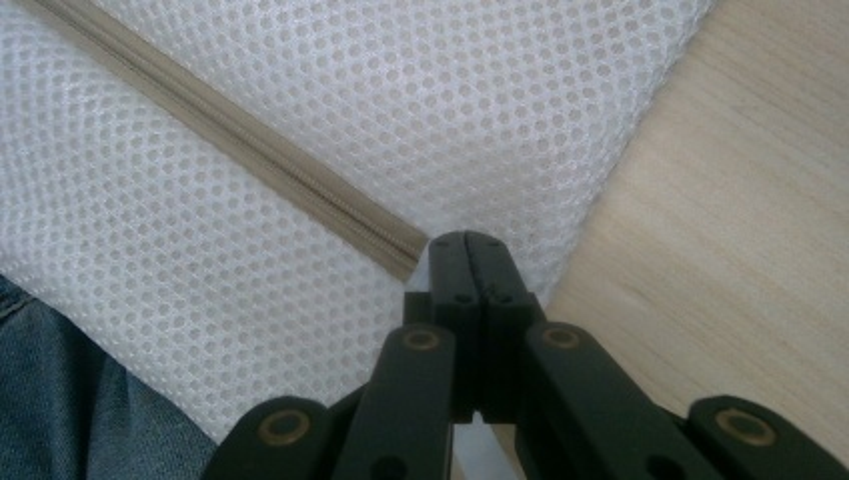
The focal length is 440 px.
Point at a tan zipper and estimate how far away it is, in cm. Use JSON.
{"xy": [385, 237], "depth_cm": 10.0}
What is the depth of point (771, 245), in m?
0.102
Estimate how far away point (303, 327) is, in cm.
10.0
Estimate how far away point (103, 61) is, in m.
0.110
